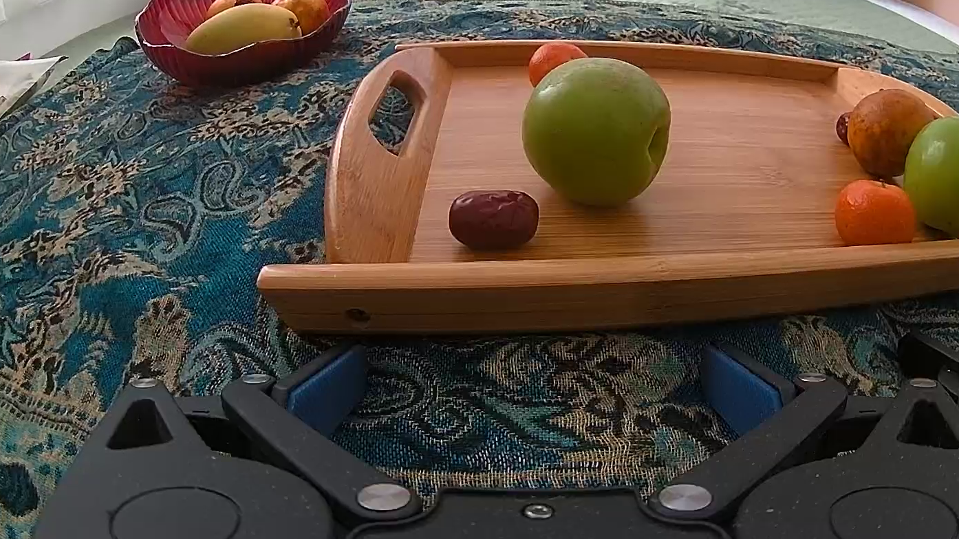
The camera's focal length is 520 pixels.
Prompt: With x increasing rightward in the image, would sorting the list [the dark fruit at column 484, row 221, the small orange at column 870, row 211] by ascending x leave it unchanged? Return JSON.
Response: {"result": "yes"}

Prompt: Which side of the dark fruit at column 484, row 221, left or right from the camera's view, is farther from the small orange at column 870, row 211 for a hand to reach in? Return JSON.
Response: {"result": "left"}

